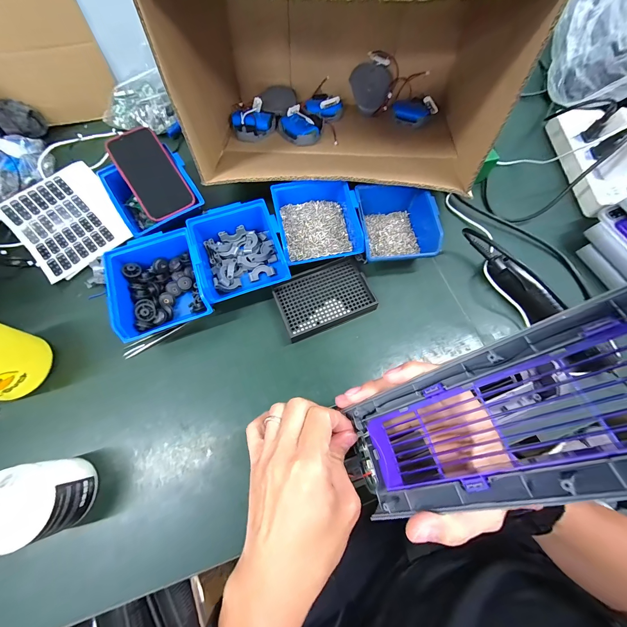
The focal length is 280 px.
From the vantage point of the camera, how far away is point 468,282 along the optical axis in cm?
44.4

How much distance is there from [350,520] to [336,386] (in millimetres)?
187

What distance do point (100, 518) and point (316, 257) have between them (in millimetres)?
425

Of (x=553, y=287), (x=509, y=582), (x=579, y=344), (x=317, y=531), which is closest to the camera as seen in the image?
(x=579, y=344)

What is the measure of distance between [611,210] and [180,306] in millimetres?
655

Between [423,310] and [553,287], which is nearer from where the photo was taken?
[423,310]

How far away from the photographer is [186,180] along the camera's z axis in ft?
1.421

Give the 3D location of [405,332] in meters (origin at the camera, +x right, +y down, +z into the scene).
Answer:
(0.131, 0.027, 0.398)

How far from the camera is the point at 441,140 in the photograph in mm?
514

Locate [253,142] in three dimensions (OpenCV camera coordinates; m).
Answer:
(-0.109, -0.312, 0.513)

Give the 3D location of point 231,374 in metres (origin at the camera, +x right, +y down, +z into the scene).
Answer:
(-0.114, 0.085, 0.391)

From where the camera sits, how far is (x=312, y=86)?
0.562m

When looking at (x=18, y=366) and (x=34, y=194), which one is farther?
(x=34, y=194)

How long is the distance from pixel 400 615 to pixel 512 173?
717 mm

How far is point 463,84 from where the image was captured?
0.495 metres

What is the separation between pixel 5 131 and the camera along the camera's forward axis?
49.9 cm

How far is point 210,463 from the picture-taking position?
1.135 feet

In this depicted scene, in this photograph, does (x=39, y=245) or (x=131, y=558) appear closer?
(x=131, y=558)

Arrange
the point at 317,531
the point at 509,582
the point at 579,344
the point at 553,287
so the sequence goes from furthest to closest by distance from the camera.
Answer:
the point at 553,287 > the point at 509,582 > the point at 317,531 > the point at 579,344

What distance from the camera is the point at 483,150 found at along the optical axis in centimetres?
37.2

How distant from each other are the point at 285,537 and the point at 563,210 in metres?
0.642

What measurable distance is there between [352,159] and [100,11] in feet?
1.655

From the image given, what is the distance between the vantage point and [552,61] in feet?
1.939
